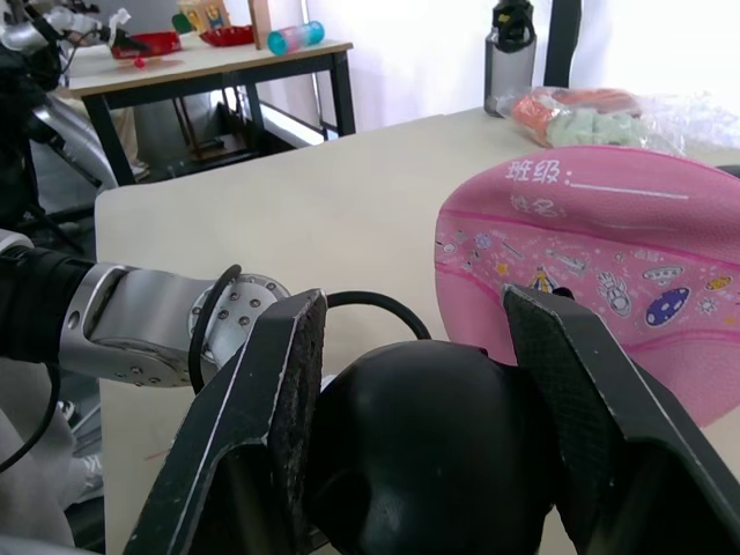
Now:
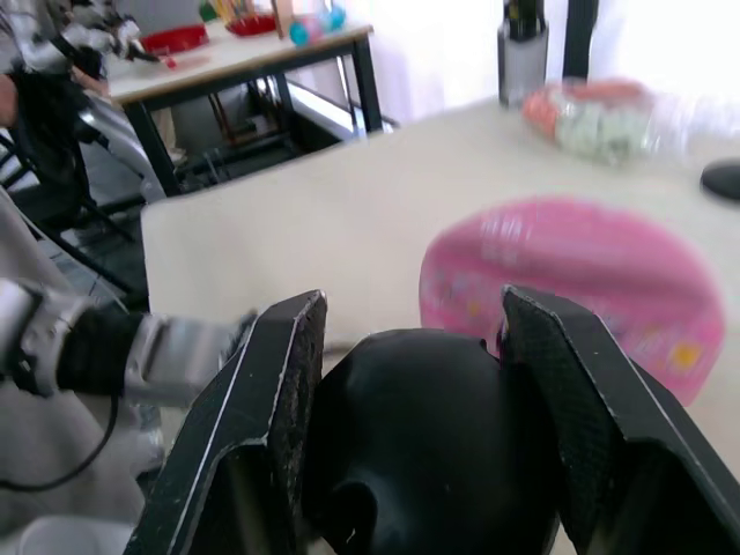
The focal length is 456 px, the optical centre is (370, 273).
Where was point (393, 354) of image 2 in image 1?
on the gripper
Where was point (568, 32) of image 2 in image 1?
[549, 49]
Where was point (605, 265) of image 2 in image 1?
[662, 211]
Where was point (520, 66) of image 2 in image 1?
[509, 72]
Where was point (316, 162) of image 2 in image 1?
[295, 156]
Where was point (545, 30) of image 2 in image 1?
[533, 39]
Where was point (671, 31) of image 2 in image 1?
[650, 52]
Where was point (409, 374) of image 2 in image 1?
on the gripper
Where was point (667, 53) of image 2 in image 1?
[647, 73]
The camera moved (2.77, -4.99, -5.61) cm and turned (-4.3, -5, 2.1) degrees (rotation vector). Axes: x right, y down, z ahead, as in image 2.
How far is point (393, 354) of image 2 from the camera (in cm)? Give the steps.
Match in image 1: it moves with the camera, so can't triangulate
Depth ≈ 8.2 cm
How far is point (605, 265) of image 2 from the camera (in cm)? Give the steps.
Match in image 1: (662, 211)
Lens distortion: small
Corrected for the turn = (662, 211) rotated by (4.3, 5, -2.1) degrees = (723, 158)
Shift in x = 723 - 605 = 118 px
Pixels from centre = 723 - 370 = 353 px
Depth = (focal length * move right - pixels from centre * move ahead) / shift = (456 * 2.77 - 353 * (-5.61)) / 118 = (1263.12 - (-1980.33)) / 118 = 3243.45 / 118 = 27.5 cm
